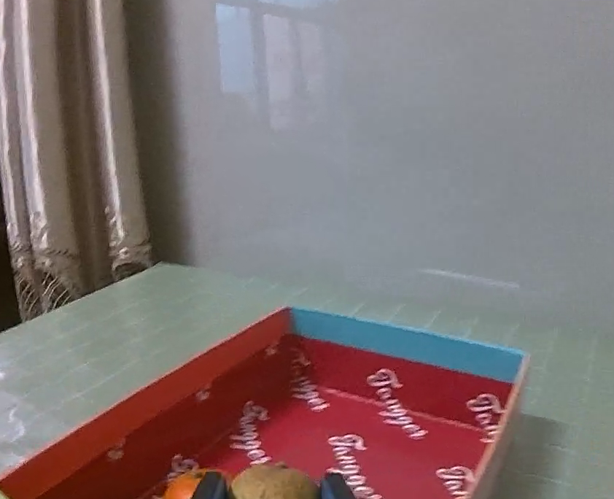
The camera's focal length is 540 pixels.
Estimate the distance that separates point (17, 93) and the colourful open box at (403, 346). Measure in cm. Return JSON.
{"estimate_cm": 63.3}
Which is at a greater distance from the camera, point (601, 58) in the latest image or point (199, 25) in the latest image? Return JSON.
{"estimate": "point (199, 25) in the latest image"}
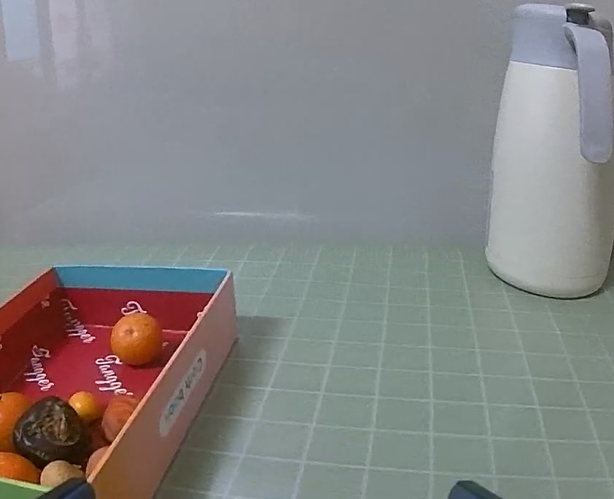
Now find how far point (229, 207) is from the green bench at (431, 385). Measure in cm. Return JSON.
{"estimate_cm": 37.3}
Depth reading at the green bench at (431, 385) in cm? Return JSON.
{"estimate_cm": 36.0}
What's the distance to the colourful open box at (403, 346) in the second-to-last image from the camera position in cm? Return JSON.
{"estimate_cm": 33.5}
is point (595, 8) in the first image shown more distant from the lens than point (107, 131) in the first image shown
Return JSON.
{"estimate": false}
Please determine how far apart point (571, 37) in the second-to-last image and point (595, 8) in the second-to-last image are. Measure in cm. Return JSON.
{"estimate_cm": 4.0}
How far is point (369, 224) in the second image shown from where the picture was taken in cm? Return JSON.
{"estimate_cm": 62.6}
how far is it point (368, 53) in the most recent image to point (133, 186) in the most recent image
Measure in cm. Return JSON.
{"estimate_cm": 33.2}
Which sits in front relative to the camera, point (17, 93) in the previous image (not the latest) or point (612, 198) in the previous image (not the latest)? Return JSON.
{"estimate": "point (612, 198) in the previous image (not the latest)"}
